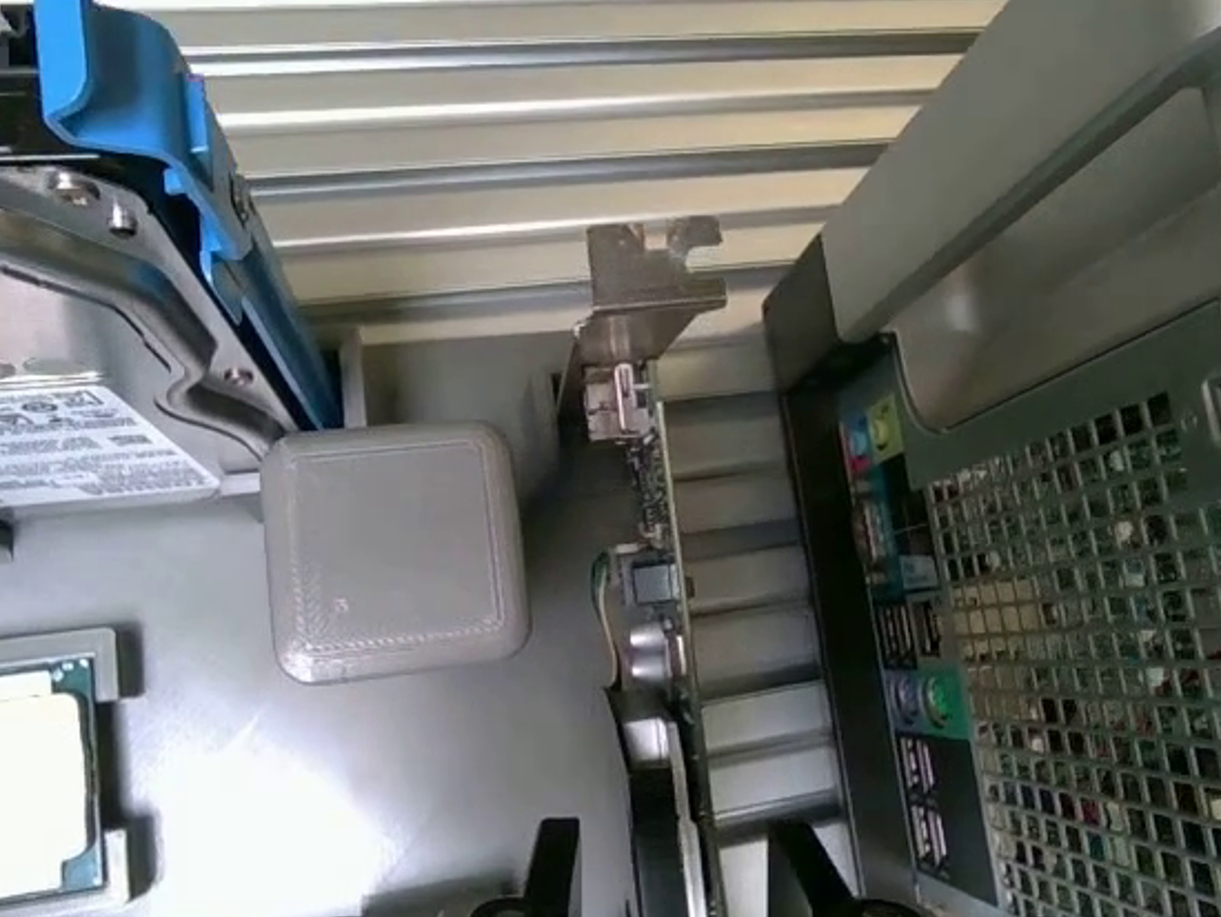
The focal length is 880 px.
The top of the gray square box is 141 millimetres above the table.
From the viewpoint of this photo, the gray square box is 98 millimetres away.
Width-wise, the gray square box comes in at 28 millimetres.
